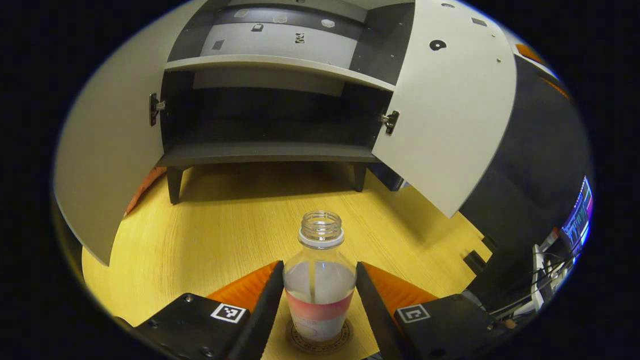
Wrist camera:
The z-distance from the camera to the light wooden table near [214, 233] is 27.2 centimeters.
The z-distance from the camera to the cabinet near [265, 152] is 31.3 centimeters.
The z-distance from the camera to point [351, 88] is 50.6 centimeters.
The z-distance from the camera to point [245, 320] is 5.7 centimeters.
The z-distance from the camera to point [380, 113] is 38.6 centimeters.
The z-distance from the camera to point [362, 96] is 45.8 centimeters.
